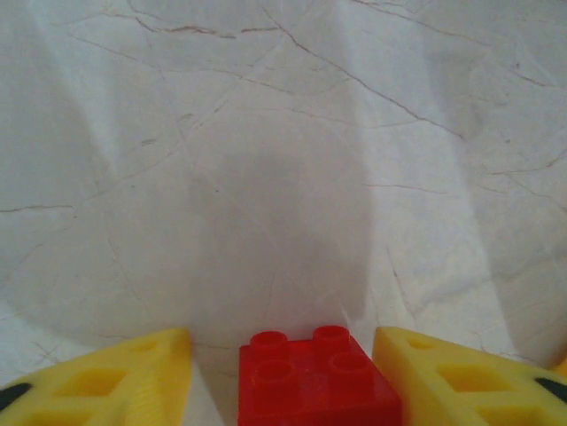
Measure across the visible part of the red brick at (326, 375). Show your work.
Real size: about 3.2 cm
Opposite edges: (238, 375), (382, 375)
Size in pixels = 382 - 238 = 144 px
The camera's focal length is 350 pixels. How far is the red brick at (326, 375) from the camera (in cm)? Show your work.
Distance from the camera = focal length * real size / size in pixels = 350 * 3.2 / 144 = 7.8 cm
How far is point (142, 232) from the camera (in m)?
0.090
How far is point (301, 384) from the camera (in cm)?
7.3
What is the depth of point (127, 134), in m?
0.088
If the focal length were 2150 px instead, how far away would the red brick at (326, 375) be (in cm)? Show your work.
Distance from the camera = focal length * real size / size in pixels = 2150 * 3.2 / 144 = 47.8 cm
